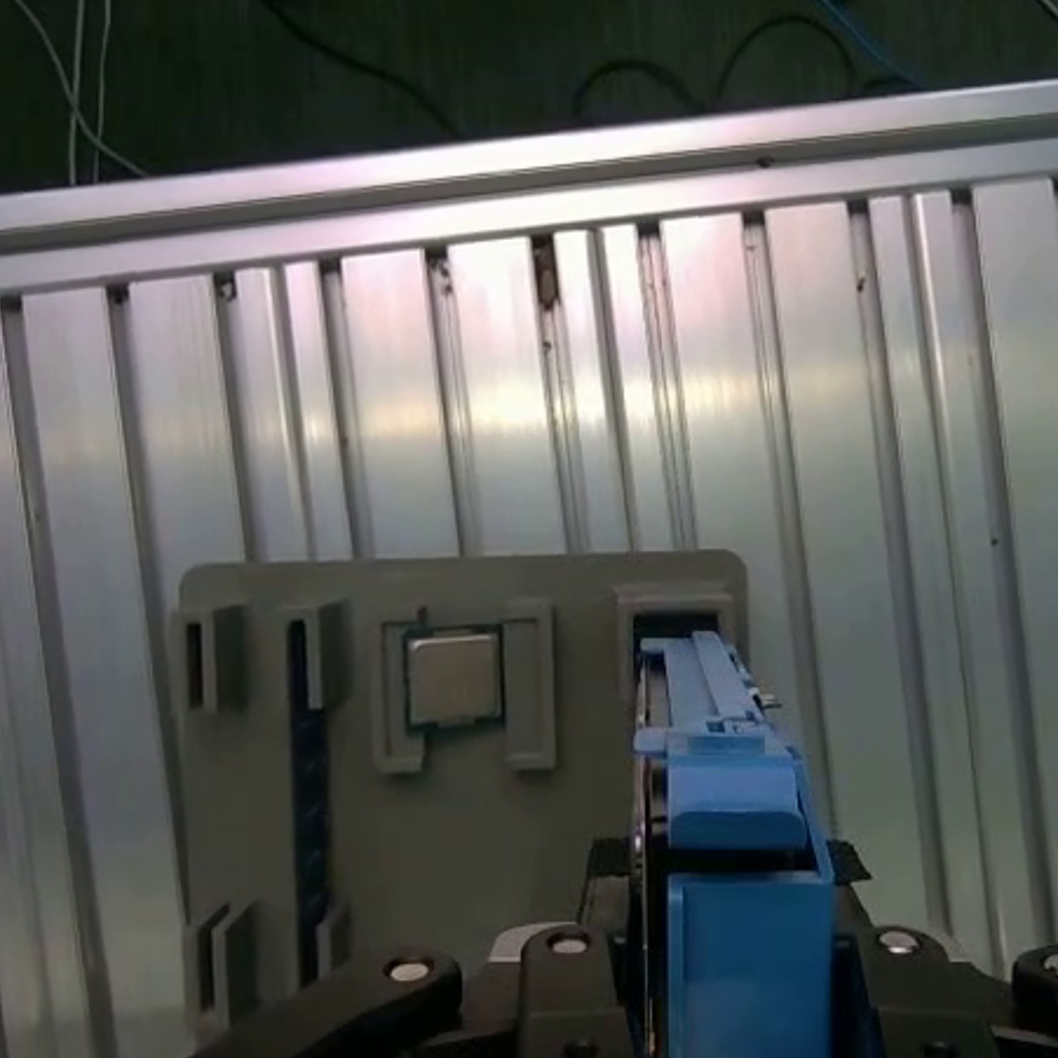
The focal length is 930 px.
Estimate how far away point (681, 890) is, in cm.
11.7
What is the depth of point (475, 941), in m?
0.342
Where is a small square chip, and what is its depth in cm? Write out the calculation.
Pixel: (451, 679)
Edges: (406, 680), (500, 675)
Apparent span = sqrt((500 - 406)^2 + (680 - 675)^2) = 94 px
True span ≈ 3.3 cm
Distance from the camera = focal length * true span / apparent span = 930 * 3.3 / 94 = 32.6 cm
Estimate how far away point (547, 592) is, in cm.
34.1
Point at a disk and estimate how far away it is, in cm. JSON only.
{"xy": [723, 852], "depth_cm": 12.2}
